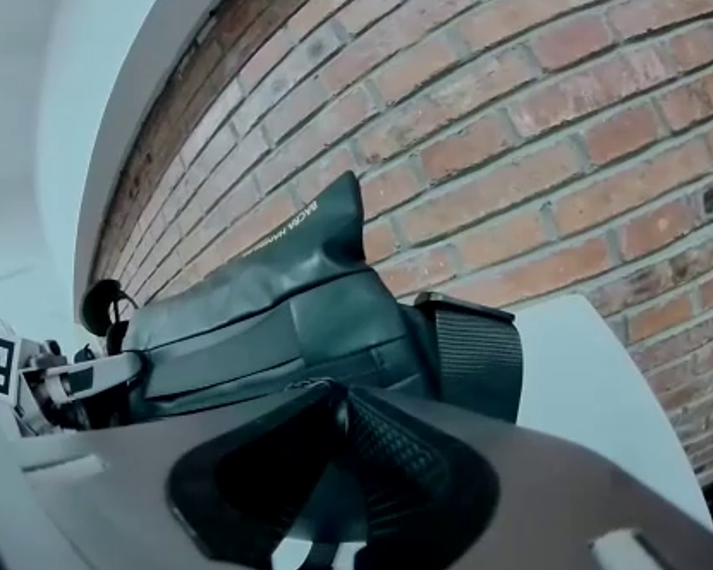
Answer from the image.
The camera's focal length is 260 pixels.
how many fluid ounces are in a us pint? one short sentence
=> there are 16 fluid ounces in a us pint.
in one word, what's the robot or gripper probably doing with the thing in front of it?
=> grasping
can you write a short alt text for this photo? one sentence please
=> a dark leather-look bag with a wide strap sits on a pale surface by a brick wall, seen from a camera on a gripper.
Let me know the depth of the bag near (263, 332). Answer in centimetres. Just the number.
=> 15.0
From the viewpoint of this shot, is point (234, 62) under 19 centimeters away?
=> no
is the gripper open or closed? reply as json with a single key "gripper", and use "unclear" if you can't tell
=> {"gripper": "unclear"}
